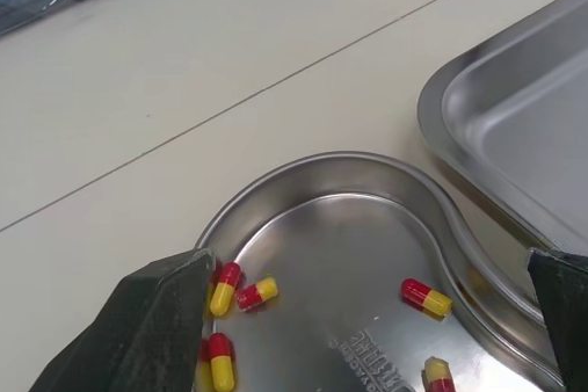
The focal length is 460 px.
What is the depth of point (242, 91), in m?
0.26
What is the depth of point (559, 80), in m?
0.23
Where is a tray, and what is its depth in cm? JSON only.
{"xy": [343, 225], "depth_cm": 19.3}
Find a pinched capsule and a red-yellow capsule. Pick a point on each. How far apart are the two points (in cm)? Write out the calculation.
Pinched capsule: at (258, 294), depth ≈ 18.0 cm
Red-yellow capsule: at (230, 277), depth ≈ 18.3 cm
Offset in the image plane ≈ 1.3 cm
Depth offset = 18.3 - 18.0 = 0.3 cm
Distance = √(offset in the image plane² + depth offset²) = √(1.3² + 0.3²) = 1.3 cm
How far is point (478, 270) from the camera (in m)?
0.15
